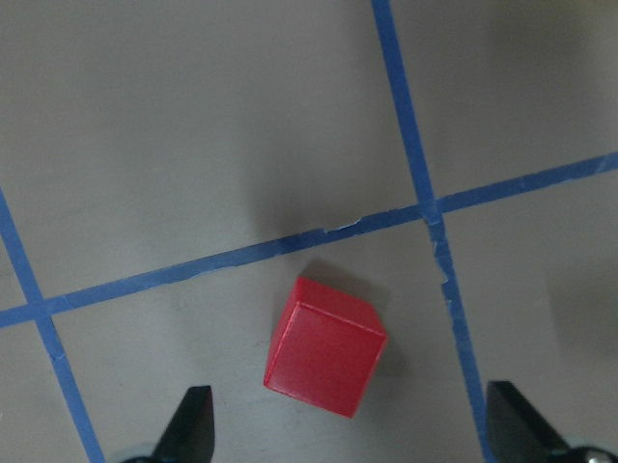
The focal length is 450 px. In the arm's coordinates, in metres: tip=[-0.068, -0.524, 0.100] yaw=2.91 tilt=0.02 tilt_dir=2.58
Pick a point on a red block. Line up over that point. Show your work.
Red block: pixel (323, 348)
Where the gripper would land: (336, 337)
Offset right in the picture ≈ -0.006 m
Offset up in the picture ≈ -0.005 m
Picture right, in the arm's axes = (cos(yaw), sin(yaw)) = (cos(2.91), sin(2.91)) = (-0.973, 0.230)
Picture up, in the arm's axes = (-sin(yaw), cos(yaw)) = (-0.230, -0.973)
Move = offset right * picture right + offset up * picture up = -0.006 * (-0.973, 0.230) + (-0.005) * (-0.230, -0.973) = (0.007, 0.003) m
New position = tip + move = (-0.068, -0.524) + (0.007, 0.003) = (-0.061, -0.521) m
Length of the move = sqrt(0.007^2 + 0.003^2) = 0.008 m
Lined up already (within 0.02 m)? 0.008 < 0.02, so yes
